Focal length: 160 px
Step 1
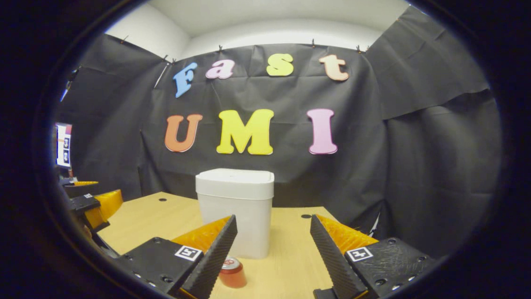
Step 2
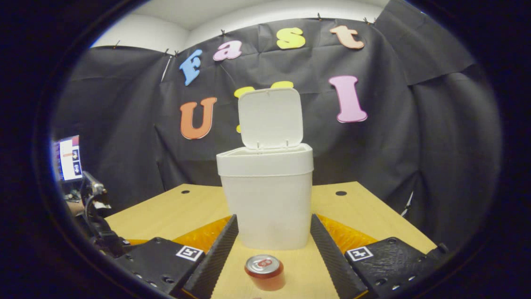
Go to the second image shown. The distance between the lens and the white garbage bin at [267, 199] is 11.0 in.
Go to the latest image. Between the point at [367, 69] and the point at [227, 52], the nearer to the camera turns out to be the point at [367, 69].
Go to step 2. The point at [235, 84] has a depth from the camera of 33.5 in.
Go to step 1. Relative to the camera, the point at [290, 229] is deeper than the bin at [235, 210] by 9.2 in.
